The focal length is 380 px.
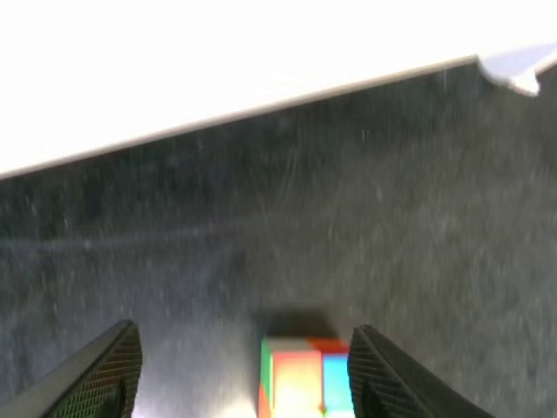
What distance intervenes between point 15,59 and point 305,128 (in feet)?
0.589

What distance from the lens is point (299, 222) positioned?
0.257m

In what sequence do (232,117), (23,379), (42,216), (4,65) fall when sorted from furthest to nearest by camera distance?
(232,117) > (42,216) > (23,379) > (4,65)

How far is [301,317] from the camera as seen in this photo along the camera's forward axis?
0.242 m

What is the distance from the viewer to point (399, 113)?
0.952ft

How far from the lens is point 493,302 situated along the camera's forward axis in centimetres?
26.3

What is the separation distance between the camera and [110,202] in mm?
242

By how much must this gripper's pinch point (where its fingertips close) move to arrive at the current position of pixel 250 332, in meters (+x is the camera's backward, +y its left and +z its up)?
(-0.137, 0.010, -0.046)

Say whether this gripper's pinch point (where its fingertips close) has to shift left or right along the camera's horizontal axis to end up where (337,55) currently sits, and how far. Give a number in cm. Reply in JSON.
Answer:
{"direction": "right", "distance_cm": 3.7}

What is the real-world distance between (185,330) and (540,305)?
0.769 ft

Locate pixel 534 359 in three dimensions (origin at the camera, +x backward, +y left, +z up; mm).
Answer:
(-258, -164, -97)

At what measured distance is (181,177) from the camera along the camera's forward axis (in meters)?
0.254

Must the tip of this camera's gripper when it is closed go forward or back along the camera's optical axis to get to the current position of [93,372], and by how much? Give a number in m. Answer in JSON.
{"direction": "back", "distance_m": 0.027}

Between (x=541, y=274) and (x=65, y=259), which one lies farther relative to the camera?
(x=541, y=274)

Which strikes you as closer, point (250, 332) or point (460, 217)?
point (250, 332)

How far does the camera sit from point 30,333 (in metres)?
0.216

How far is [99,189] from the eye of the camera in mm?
243

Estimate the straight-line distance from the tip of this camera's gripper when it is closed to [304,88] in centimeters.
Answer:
12.8

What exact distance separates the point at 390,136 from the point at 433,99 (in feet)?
0.160

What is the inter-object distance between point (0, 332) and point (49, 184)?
0.096 metres

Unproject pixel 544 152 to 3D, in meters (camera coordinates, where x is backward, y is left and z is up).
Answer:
(-0.298, -0.196, 0.042)

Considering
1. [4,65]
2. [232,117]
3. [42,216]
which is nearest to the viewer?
[4,65]

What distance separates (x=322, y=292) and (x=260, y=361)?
58 millimetres

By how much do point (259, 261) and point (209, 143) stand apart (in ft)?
0.292

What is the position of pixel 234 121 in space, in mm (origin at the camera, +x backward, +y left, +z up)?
(-270, 31, 62)

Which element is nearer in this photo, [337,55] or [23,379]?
[337,55]

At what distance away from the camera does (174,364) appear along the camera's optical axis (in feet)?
0.262
